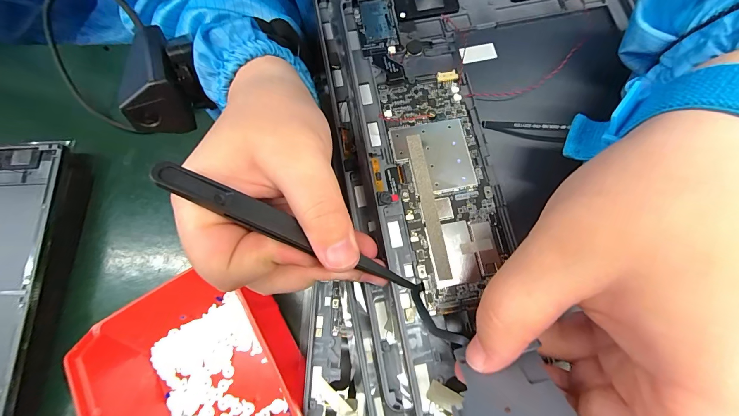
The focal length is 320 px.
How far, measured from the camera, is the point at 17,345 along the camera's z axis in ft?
0.775

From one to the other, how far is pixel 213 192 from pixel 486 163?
13.0cm

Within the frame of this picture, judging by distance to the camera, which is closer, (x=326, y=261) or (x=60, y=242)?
(x=326, y=261)

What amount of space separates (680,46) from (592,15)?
9.7 cm

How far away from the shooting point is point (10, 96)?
377 millimetres

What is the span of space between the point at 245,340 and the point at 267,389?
41 mm

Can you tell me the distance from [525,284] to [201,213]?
11.5 centimetres

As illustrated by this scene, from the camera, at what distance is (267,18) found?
207 mm

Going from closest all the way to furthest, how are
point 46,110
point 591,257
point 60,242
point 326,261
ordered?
1. point 591,257
2. point 326,261
3. point 60,242
4. point 46,110

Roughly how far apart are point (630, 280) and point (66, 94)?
636 mm

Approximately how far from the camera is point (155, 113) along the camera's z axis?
0.171 m

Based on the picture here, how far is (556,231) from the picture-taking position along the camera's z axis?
90mm

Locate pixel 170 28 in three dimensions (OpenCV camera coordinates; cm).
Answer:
(-13.5, -12.1, 21.4)

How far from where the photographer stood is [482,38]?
0.610 ft

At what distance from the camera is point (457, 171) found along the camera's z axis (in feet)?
0.531

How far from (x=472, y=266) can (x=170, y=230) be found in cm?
26.5

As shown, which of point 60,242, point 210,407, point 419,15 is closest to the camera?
point 419,15

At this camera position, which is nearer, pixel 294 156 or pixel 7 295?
pixel 294 156

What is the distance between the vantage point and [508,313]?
0.317 feet

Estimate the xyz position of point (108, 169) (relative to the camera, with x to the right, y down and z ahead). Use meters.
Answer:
(-0.246, -0.037, 0.299)

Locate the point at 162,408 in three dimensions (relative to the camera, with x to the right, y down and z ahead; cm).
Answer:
(-16.1, 15.6, 24.6)

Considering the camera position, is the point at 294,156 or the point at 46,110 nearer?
the point at 294,156

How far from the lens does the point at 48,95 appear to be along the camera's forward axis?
1.383ft
